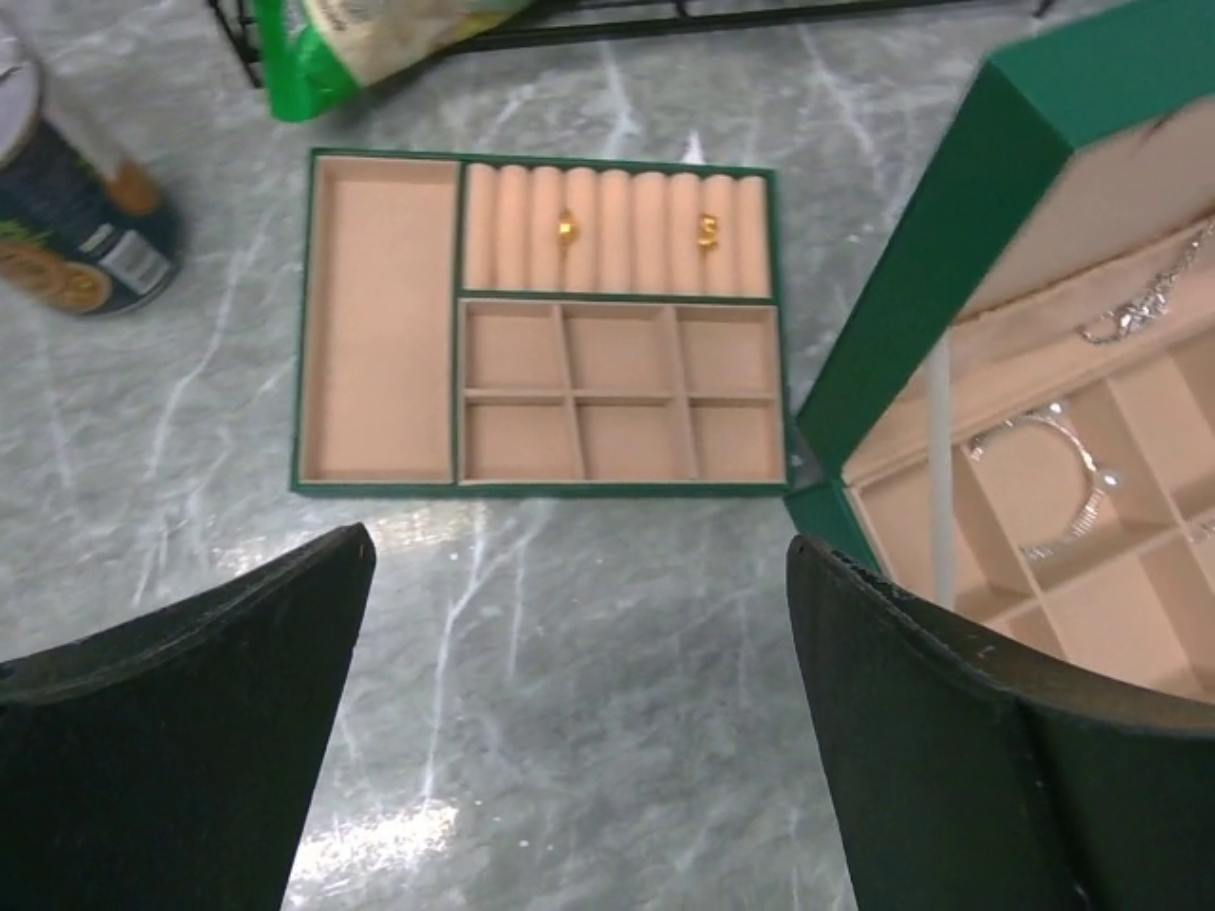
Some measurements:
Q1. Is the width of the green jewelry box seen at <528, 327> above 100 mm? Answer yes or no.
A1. yes

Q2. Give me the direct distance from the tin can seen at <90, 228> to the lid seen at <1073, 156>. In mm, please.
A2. The actual distance between the tin can seen at <90, 228> and the lid seen at <1073, 156> is close to 314 mm.

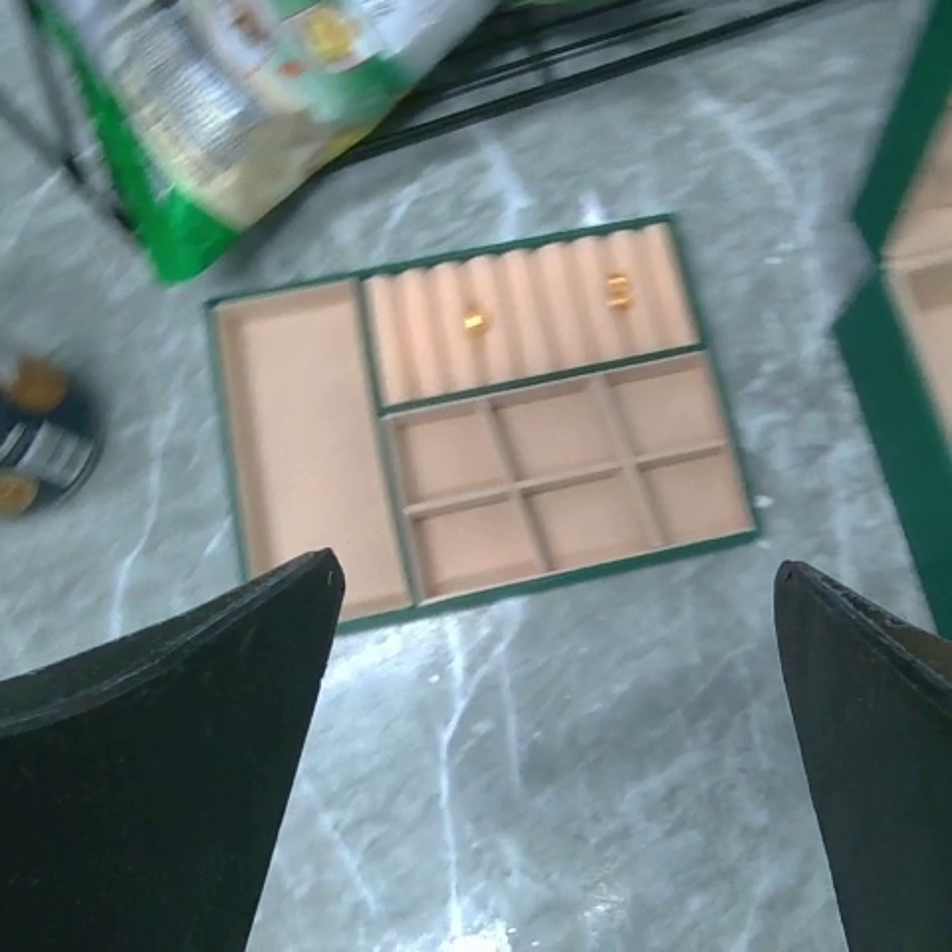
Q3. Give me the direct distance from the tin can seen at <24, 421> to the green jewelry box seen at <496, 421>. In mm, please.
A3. The actual distance between the tin can seen at <24, 421> and the green jewelry box seen at <496, 421> is close to 183 mm.

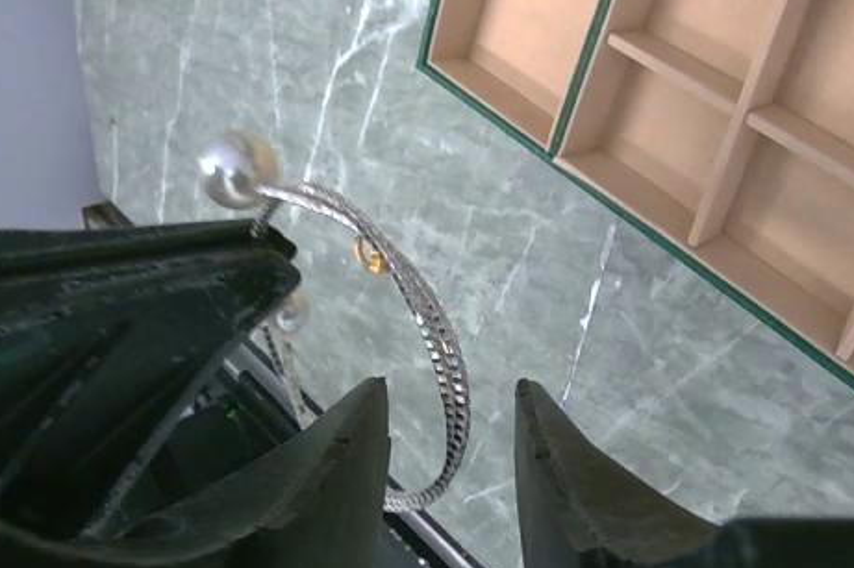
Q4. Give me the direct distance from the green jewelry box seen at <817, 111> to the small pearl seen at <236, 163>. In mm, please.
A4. The actual distance between the green jewelry box seen at <817, 111> and the small pearl seen at <236, 163> is close to 144 mm.

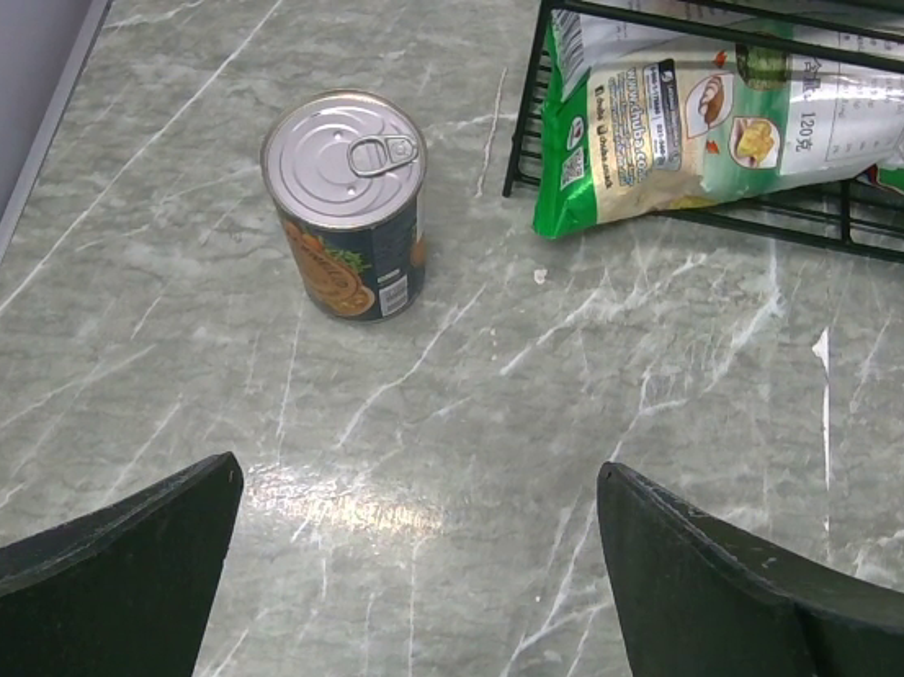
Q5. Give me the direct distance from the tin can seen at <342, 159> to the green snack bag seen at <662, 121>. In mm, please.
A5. The actual distance between the tin can seen at <342, 159> and the green snack bag seen at <662, 121> is close to 162 mm.

